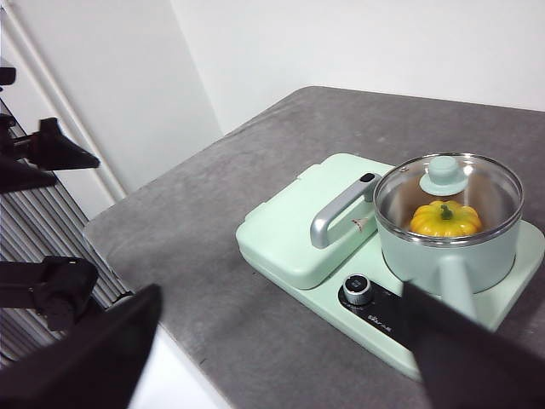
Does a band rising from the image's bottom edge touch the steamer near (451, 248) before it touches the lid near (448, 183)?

yes

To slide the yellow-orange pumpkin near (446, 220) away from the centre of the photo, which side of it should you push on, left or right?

left

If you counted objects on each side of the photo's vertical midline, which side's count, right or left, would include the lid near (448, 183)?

right

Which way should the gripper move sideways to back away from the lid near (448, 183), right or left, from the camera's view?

left

